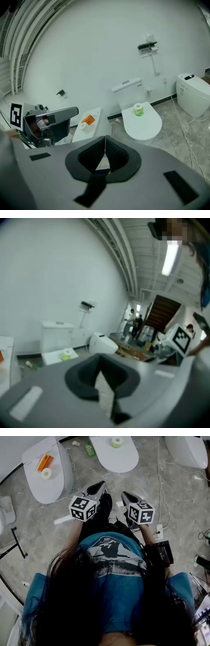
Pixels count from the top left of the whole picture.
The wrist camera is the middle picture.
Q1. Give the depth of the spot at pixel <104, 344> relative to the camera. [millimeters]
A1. ~1268 mm

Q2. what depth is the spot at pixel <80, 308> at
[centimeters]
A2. ~109.3 cm

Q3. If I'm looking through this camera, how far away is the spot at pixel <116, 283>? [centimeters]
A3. ~183.7 cm

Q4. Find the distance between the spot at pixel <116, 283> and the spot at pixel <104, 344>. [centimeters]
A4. ~189.5 cm

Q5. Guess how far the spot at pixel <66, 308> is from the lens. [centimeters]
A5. ~86.7 cm

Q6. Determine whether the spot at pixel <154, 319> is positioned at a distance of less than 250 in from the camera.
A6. Yes

